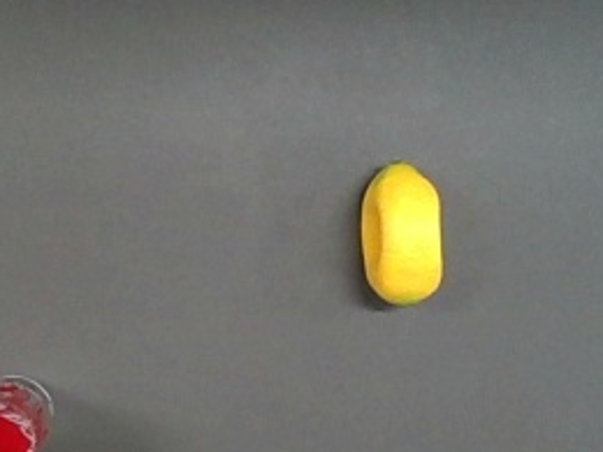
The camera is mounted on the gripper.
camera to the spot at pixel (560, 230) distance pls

The depth is 0.62 metres.

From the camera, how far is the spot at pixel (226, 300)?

Somewhere near 0.58 metres.

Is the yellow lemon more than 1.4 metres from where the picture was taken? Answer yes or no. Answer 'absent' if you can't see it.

No

